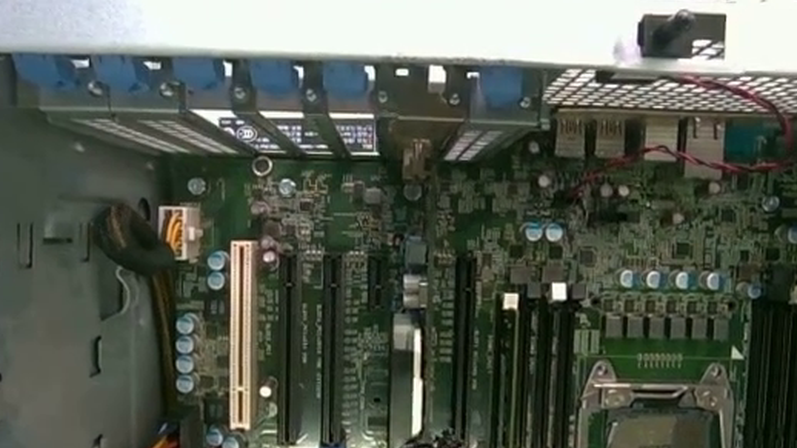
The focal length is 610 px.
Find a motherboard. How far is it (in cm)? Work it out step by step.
Position in the image: (537, 310)
Endpoints: (176, 326), (751, 346)
Span in pixels = sqrt((751 - 176)**2 + (346 - 326)**2) = 575 px
Real span ~ 27.3 cm
Depth = focal length * real span / span in pixels = 610 * 27.3 / 575 = 29.0 cm
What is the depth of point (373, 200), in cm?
28.1
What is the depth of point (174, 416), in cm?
27.1
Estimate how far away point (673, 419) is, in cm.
29.1
